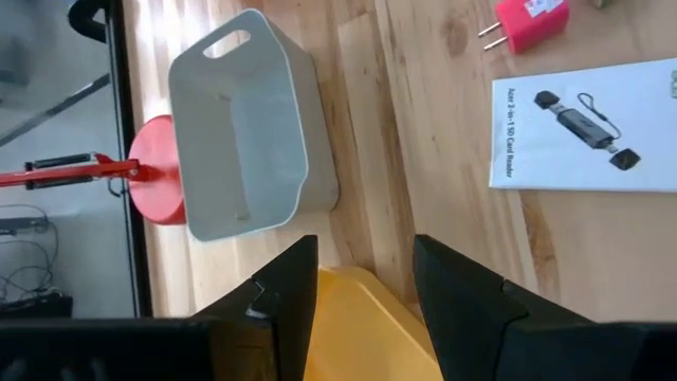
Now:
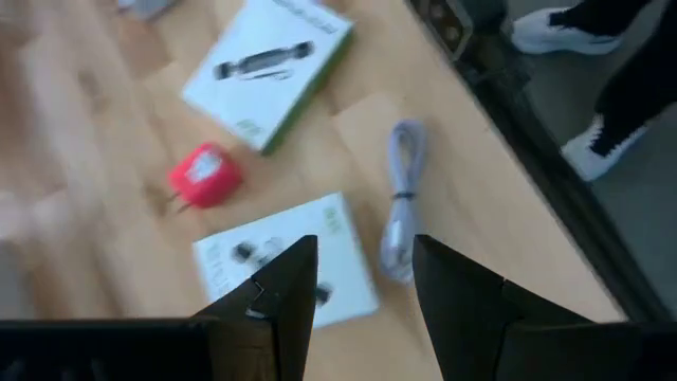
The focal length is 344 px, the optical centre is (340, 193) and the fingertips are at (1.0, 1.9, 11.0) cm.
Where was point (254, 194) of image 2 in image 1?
[570, 46]
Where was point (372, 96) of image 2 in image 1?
out of view
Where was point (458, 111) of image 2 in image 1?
out of view
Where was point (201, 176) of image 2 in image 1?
[541, 9]
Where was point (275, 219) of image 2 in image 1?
[592, 74]
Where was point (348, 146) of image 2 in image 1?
out of view
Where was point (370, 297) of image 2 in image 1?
out of view
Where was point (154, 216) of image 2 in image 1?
[449, 52]
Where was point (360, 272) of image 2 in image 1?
out of view
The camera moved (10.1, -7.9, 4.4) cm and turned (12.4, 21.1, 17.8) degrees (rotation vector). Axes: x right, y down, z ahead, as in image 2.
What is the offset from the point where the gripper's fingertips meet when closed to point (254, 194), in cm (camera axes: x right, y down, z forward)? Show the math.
Match in image 1: (570, 46)
Lens distortion: small
Corrected for the turn = (570, 46) rotated by (-12.4, -21.1, -17.8) degrees = (377, 107)
Parallax in x = 377 - 254 = 123 px
Pixels from centre = 377 - 340 = 37 px
Depth = (focal length · move right - pixels from centre · move ahead) / parallax = (344 · 10.1 - 37 · 4.4) / 123 = (3474.4 - 162.8) / 123 = 3311.6 / 123 = 26.9 cm
Right of the camera = (x - centre x) · depth / focal length = (254 - 340) · 26.9 / 344 = -6.7 cm
Down from the camera = (y - centre y) · depth / focal length = (194 - 193) · 26.9 / 344 = 0.1 cm
Offset = (right, down, depth) - fingertips = (-6.7, 0.1, 26.9) - (1.0, 1.9, 11.0) = (-7.7, -1.8, 15.9) cm
Would the fingertips close on that exact spot? no
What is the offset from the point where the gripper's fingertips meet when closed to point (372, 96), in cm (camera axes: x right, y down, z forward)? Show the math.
Match in image 1: out of view, so can't triangulate
Depth by eye ≈ 26.2 cm
Right of the camera = (x - centre x) · depth / focal length = (372 - 340) · 26.2 / 344 = 2.4 cm
Down from the camera = (y - centre y) · depth / focal length = (96 - 193) · 26.2 / 344 = -7.4 cm
Offset = (right, down, depth) - fingertips = (2.4, -7.4, 26.2) - (1.0, 1.9, 11.0) = (1.4, -9.3, 15.2) cm
Would the fingertips close on that exact spot? no
